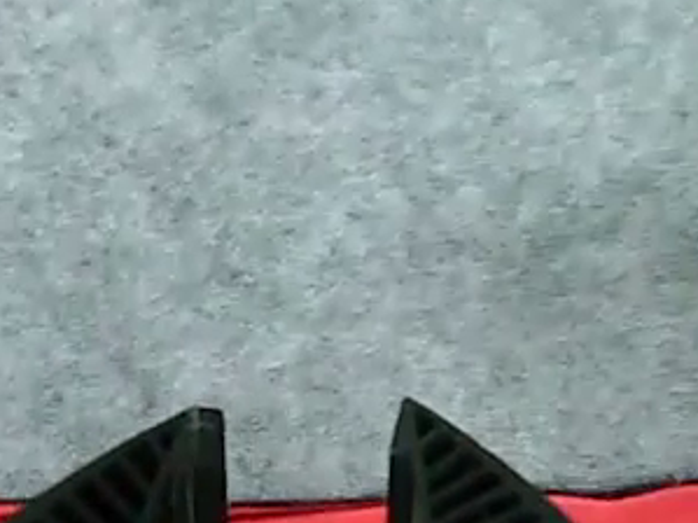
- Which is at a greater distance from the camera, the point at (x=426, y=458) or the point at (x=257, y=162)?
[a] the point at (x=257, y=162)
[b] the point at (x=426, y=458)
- a
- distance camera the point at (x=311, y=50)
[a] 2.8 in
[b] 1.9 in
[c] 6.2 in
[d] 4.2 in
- c
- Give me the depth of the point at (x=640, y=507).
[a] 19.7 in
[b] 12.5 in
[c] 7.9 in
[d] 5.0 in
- c
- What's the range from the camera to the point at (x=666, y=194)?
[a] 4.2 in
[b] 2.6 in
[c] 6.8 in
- c
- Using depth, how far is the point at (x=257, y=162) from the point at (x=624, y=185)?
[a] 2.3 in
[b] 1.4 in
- a
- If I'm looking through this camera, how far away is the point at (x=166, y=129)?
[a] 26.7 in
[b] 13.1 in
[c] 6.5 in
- c
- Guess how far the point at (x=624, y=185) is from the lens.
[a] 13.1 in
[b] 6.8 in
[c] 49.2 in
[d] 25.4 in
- b
